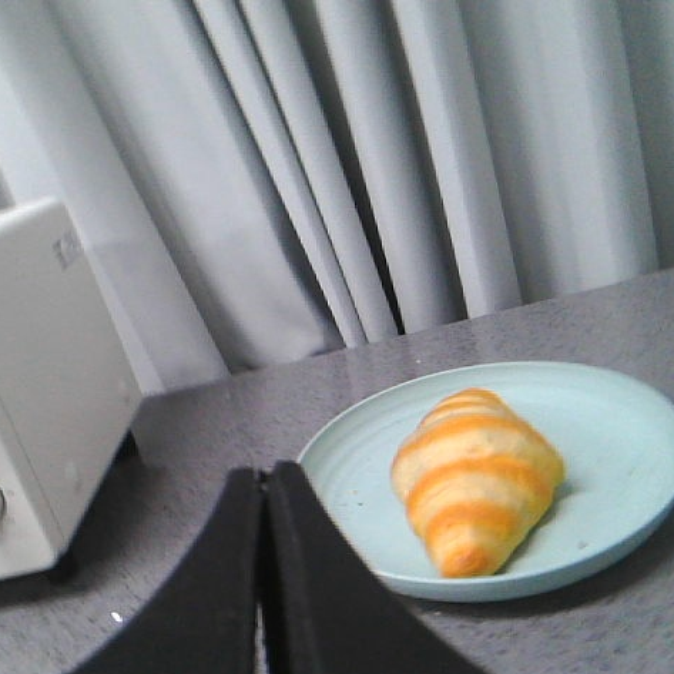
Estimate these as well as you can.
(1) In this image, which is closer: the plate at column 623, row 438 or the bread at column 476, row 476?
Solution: The bread.
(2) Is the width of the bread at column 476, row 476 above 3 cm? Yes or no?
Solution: Yes.
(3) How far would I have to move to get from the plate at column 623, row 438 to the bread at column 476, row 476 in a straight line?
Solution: Approx. 10.5 cm.
